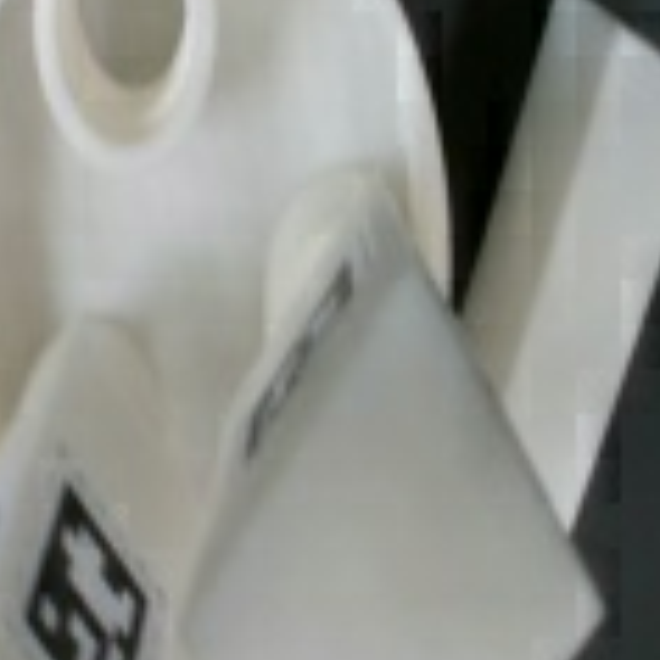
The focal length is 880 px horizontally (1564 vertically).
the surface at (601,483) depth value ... 0.220 metres
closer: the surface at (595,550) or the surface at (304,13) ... the surface at (304,13)
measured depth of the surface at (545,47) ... 0.191 metres
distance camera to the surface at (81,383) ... 0.160 metres
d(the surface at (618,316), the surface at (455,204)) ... 0.039 metres
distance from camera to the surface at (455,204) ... 0.200 metres
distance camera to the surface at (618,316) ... 0.176 metres
